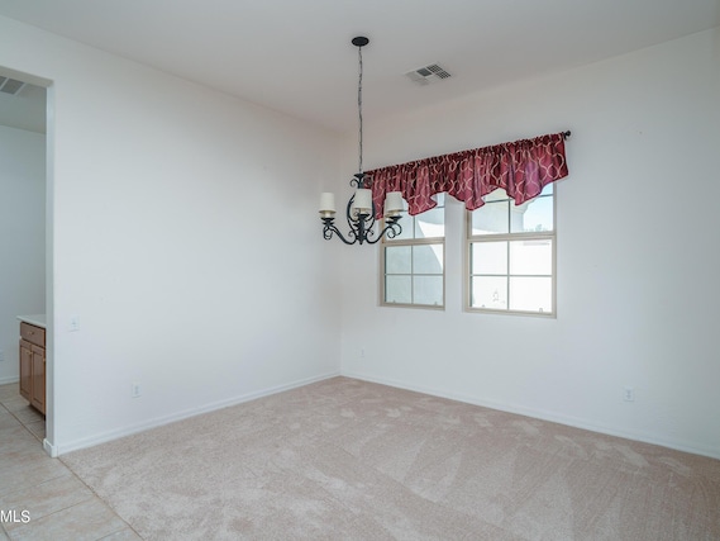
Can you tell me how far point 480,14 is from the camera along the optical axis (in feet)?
9.56

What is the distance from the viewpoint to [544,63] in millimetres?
3613

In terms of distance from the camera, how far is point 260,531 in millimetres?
2178

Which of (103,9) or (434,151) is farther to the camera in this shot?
(434,151)

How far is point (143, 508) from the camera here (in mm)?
2349

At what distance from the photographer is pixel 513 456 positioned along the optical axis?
3070 millimetres

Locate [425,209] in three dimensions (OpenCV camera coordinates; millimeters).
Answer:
(674, -626, 4446)

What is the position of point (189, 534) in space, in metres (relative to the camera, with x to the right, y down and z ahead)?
(-0.86, 1.33, 2.14)

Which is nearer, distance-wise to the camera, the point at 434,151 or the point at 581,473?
the point at 581,473

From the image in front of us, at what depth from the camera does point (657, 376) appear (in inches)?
132

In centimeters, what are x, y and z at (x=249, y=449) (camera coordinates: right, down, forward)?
(-81, 132, 314)

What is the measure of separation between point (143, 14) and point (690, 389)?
4.67m

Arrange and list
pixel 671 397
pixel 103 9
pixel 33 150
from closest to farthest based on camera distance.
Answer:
pixel 103 9 → pixel 671 397 → pixel 33 150

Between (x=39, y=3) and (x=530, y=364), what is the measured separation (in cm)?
458

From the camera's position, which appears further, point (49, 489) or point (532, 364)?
point (532, 364)

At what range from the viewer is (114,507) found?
235 centimetres

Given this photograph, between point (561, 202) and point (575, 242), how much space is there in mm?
374

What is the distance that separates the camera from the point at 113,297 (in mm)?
3333

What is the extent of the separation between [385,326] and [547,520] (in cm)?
284

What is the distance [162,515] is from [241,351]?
6.69ft

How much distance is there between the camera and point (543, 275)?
394 centimetres

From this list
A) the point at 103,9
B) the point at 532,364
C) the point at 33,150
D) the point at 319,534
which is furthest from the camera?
the point at 33,150

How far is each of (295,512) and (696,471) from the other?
2.60m
